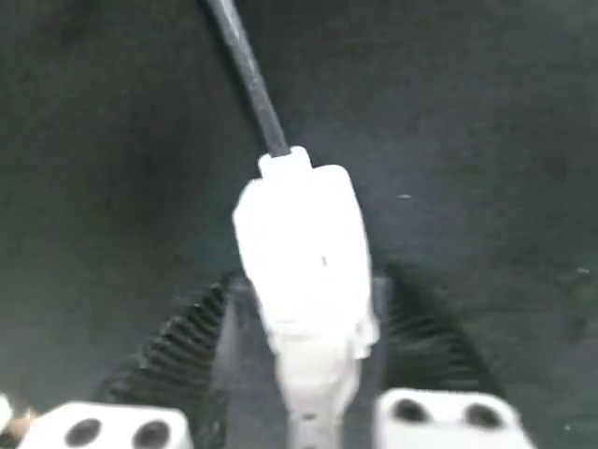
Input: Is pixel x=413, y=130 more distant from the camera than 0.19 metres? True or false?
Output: false
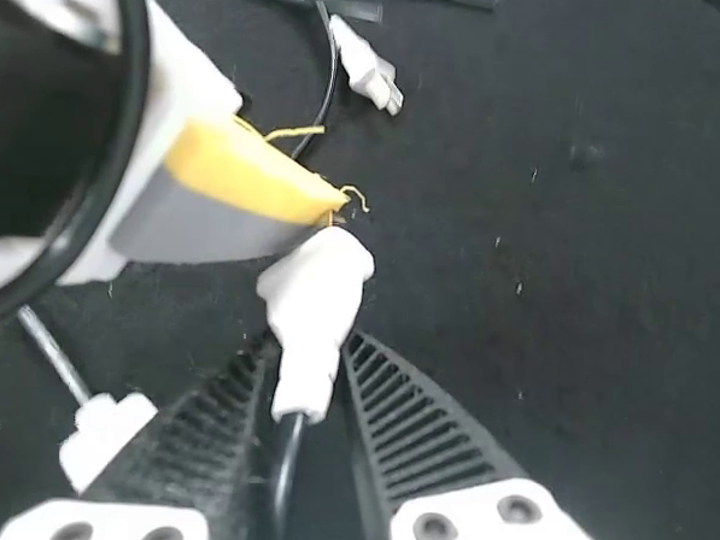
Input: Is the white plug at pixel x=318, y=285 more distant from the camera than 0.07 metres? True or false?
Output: true
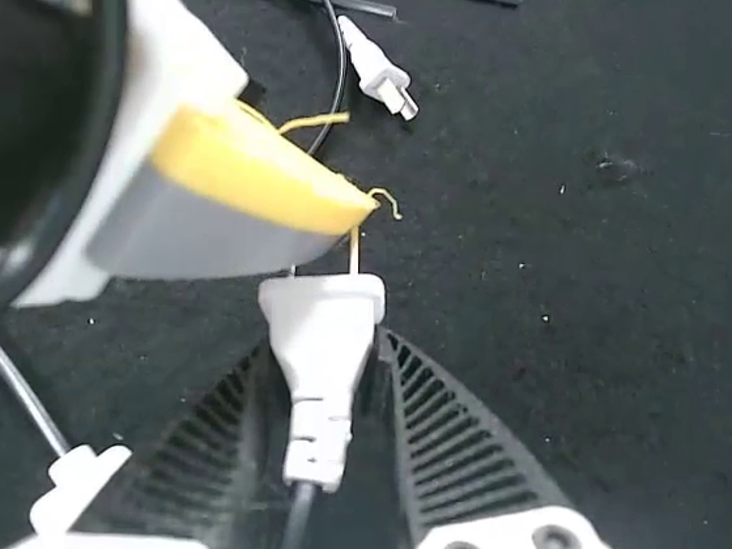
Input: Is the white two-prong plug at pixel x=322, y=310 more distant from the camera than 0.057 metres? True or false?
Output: true
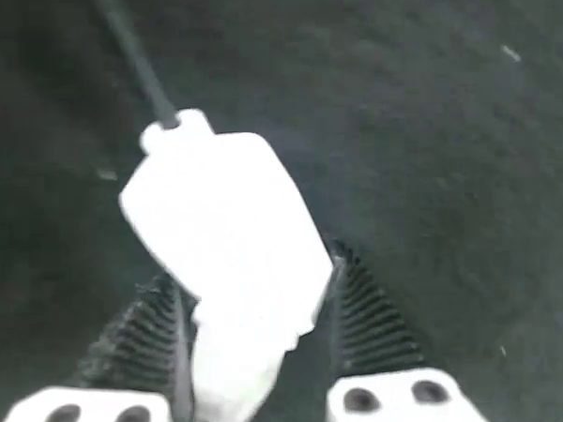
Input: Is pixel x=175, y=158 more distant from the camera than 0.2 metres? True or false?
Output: false
